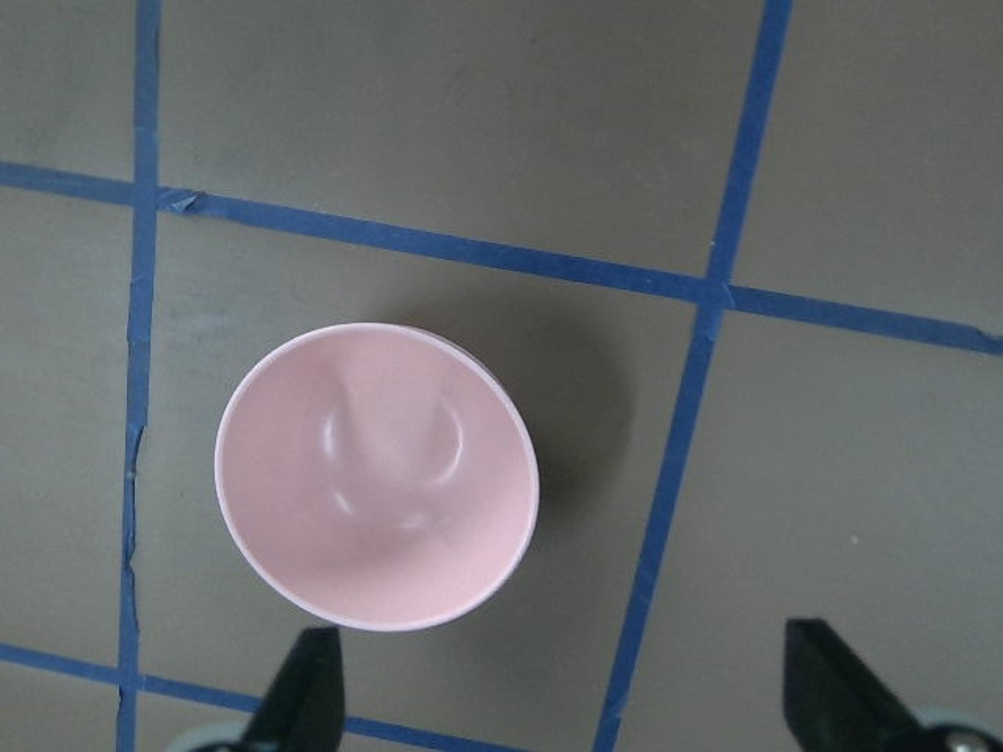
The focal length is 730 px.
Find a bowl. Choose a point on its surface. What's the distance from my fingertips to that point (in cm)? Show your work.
Where the fingertips would meet: at (558, 640), depth ≈ 16.0 cm
Bowl: at (378, 481), depth ≈ 31.7 cm
Forward = object depth - fingertip depth = 31.7 - 16.0 = 15.7 cm
Right of the fingertips ≈ -6.7 cm
Down from the fingertips ≈ -1.3 cm
Total distance = √(forward² + right² + down²) = √(15.7² + (-6.7)² + (-1.3)²) = 17.1 cm
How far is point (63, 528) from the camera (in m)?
0.341
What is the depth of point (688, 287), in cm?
28.9
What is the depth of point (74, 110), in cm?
29.0
